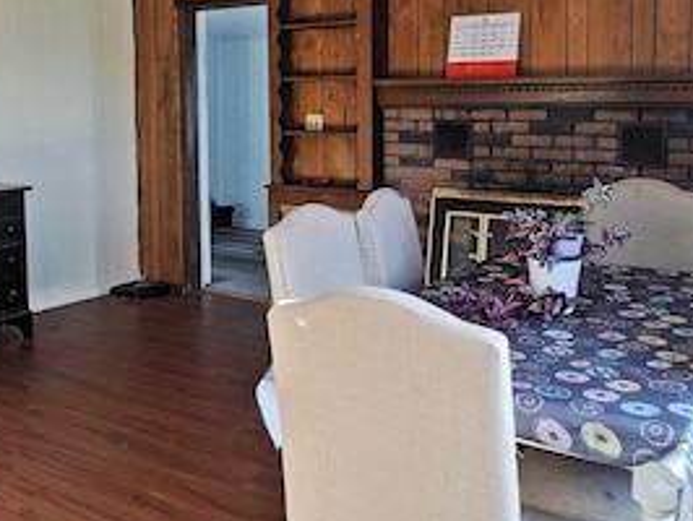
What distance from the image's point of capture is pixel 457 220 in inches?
179

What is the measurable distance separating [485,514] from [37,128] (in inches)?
179

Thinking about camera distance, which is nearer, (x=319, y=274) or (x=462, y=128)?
(x=319, y=274)

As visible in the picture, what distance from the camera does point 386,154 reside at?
4.80m

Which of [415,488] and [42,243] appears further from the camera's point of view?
[42,243]

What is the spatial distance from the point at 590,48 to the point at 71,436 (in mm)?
2982

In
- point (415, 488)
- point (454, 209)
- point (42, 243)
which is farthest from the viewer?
point (42, 243)

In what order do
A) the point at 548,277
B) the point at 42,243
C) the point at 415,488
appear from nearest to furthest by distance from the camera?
the point at 415,488 → the point at 548,277 → the point at 42,243

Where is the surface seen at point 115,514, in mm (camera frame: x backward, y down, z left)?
(-2871, 833, 777)

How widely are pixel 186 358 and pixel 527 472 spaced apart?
2.63 m

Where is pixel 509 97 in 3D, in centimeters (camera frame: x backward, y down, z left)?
(-435, -84, -81)

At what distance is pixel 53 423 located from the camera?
3604 mm

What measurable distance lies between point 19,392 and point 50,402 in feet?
0.76

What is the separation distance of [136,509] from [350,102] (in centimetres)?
294

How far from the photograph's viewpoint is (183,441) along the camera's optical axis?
3442mm

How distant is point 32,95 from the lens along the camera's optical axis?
5217 millimetres

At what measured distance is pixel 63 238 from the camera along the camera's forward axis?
18.3 ft

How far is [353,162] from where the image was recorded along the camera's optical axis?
520cm

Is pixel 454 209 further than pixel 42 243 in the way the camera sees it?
No

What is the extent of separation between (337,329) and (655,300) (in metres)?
1.49

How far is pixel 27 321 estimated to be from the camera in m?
4.78

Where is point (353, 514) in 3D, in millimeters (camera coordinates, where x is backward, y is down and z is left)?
(-1657, 463, -3)

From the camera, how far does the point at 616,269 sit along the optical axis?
10.4ft
